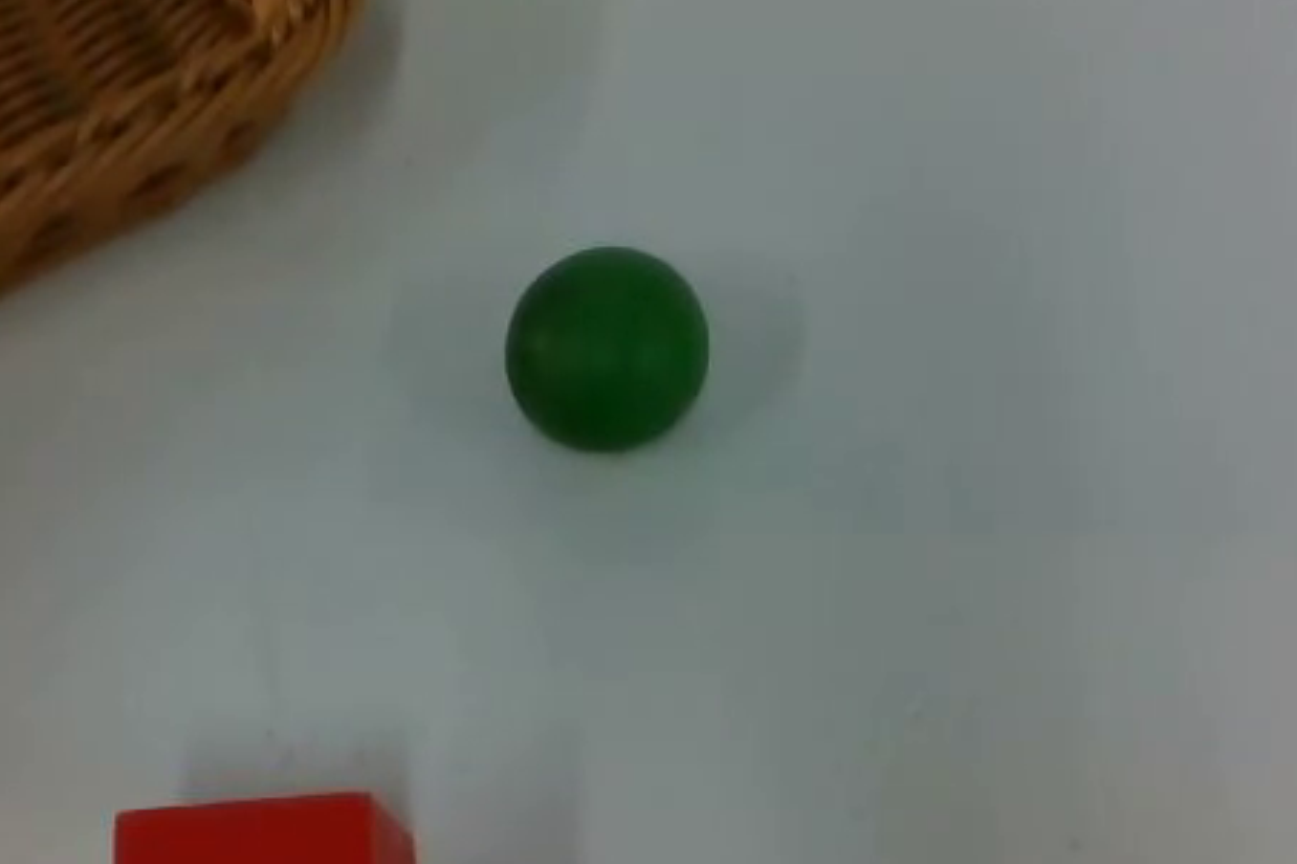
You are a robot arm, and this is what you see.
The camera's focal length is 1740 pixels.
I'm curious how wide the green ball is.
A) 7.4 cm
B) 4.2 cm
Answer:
B) 4.2 cm
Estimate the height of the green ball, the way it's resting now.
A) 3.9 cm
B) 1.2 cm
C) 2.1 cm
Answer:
A) 3.9 cm
